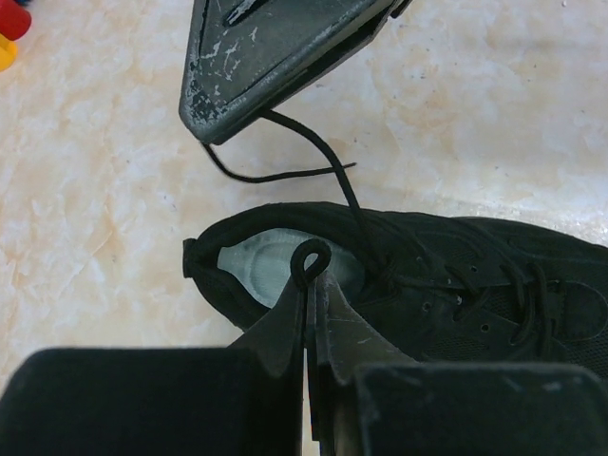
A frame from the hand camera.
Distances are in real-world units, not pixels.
Query: Distance of the spot at pixel [565, 288] relative to the spot at pixel [474, 338]?
Result: 2.1 inches
Query: So which is further, the spot at pixel [340, 99] or the spot at pixel [23, 118]?
Result: The spot at pixel [23, 118]
Query: Estimate the camera's range to the spot at pixel [602, 85].
Result: 11.2 inches
Query: The spot at pixel [596, 133] farther than the spot at pixel [565, 288] by?
Result: 3.2 inches
Query: Quick one: the spot at pixel [474, 338] nearer the lens than the spot at pixel [124, 185]? Yes or no?
Result: Yes
